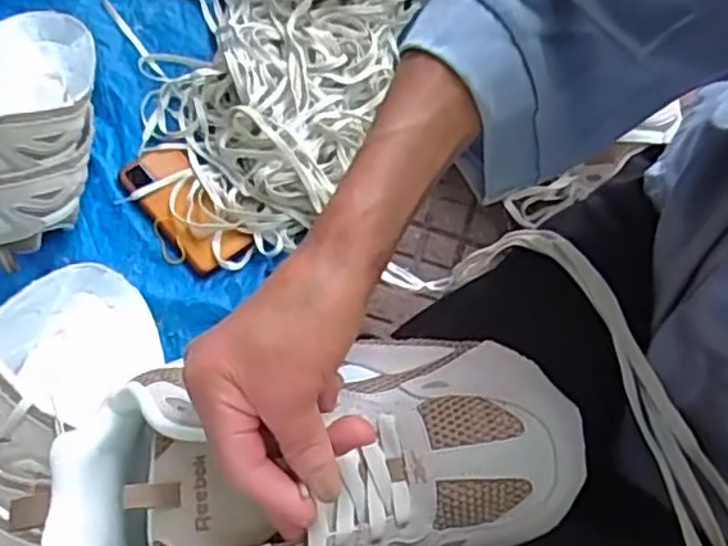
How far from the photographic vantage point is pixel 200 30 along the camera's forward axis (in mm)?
924

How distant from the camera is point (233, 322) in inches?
11.39

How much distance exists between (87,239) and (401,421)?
575mm

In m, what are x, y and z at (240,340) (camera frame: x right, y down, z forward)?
(-0.048, 0.027, 0.282)

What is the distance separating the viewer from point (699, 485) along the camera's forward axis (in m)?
0.363

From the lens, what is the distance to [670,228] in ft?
1.275

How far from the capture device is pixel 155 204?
81.2 cm

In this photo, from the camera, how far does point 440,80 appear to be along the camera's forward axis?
326 mm

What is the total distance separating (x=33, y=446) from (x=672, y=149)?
477 millimetres

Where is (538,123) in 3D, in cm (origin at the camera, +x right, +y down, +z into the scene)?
(8.5, -7.1, 37.8)

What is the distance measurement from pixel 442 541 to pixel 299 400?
11.3 centimetres

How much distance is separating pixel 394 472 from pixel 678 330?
15.5 cm

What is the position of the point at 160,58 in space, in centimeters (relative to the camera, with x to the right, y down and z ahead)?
(-24.2, -24.9, 90.2)

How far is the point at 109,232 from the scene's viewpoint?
804 mm

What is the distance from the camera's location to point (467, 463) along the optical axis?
1.089 feet

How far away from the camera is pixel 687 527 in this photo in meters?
0.359

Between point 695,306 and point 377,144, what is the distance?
0.549 feet

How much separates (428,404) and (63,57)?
707 millimetres
